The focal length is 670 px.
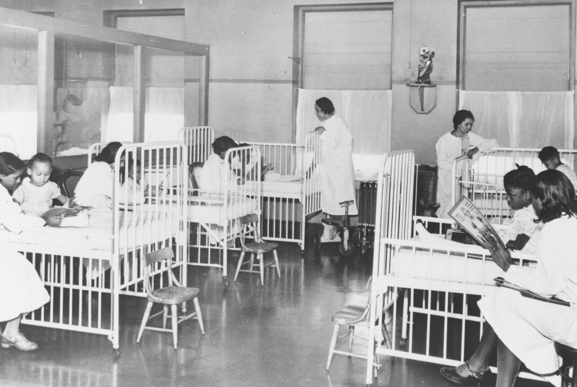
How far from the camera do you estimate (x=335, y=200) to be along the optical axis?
816cm

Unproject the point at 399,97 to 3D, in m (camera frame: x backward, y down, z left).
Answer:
(-8.86, -1.28, -1.47)

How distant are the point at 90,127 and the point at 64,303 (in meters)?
2.65

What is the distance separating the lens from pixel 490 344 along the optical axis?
152 inches

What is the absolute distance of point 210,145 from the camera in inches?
361

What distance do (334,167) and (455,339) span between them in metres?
3.56

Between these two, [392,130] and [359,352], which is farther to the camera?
[392,130]

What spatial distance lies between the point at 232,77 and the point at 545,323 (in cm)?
700

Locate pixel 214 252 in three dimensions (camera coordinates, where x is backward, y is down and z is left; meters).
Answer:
(-7.83, 0.69, 0.86)

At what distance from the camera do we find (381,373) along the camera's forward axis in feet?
13.9

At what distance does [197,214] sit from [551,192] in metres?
3.85

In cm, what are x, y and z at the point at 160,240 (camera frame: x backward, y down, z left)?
(-511, 36, 98)

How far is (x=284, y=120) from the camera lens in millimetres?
9485

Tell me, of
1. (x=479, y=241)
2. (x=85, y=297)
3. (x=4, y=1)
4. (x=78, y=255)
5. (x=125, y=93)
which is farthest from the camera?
(x=4, y=1)

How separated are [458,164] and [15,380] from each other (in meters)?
4.58

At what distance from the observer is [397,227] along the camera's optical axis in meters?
4.63

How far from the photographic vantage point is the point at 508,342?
11.3ft

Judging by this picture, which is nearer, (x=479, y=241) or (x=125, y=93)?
(x=479, y=241)

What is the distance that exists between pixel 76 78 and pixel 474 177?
4511mm

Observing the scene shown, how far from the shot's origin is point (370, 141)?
9193 mm

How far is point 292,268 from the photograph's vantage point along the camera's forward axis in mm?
7123

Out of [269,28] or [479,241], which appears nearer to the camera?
[479,241]

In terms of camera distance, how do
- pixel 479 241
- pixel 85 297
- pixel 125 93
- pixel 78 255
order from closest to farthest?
1. pixel 479 241
2. pixel 78 255
3. pixel 85 297
4. pixel 125 93
